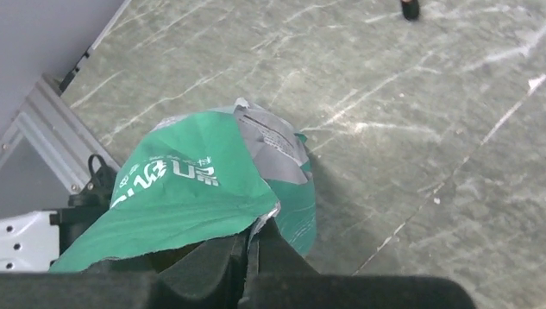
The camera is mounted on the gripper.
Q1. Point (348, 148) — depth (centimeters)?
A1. About 45.4 centimeters from the camera.

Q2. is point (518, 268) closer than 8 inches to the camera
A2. No

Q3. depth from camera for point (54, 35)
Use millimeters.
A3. The camera is 565 millimeters from point (54, 35).

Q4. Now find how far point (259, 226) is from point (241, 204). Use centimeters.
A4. About 2.0 centimeters apart.

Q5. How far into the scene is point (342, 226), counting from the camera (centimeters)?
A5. 44.7 centimeters.

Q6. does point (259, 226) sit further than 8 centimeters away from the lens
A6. Yes

